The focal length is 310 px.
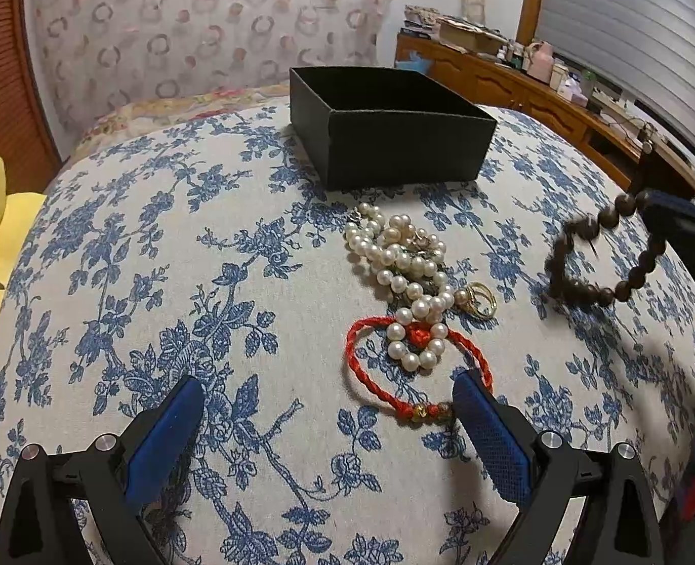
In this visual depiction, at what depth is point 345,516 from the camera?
3.45 inches

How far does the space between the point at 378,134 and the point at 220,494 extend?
7.75 inches

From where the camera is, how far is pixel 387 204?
0.641 ft

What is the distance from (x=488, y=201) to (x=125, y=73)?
2.097 meters

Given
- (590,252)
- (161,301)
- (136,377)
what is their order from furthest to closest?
(590,252) → (161,301) → (136,377)

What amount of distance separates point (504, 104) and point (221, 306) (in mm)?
1664

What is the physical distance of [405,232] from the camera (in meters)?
0.156

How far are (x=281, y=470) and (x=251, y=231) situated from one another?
0.411 feet

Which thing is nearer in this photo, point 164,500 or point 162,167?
point 164,500

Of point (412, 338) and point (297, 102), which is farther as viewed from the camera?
point (297, 102)

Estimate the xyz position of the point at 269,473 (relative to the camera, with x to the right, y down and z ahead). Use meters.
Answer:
(-0.027, 0.069, 0.095)

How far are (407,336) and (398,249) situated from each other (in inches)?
1.63

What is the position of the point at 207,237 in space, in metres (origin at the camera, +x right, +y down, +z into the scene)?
(-0.079, -0.026, 0.164)

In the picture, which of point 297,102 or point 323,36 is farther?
point 323,36

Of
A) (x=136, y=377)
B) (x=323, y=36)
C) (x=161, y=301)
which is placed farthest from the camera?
(x=323, y=36)

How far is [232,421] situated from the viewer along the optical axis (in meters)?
0.105

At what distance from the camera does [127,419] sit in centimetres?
9.7

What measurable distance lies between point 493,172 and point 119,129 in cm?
119.5

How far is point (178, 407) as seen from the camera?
84 millimetres

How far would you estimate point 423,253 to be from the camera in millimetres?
152

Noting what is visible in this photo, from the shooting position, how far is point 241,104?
100.2cm

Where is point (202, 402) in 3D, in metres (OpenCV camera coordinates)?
(-0.055, 0.046, 0.104)

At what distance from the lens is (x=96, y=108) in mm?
1232
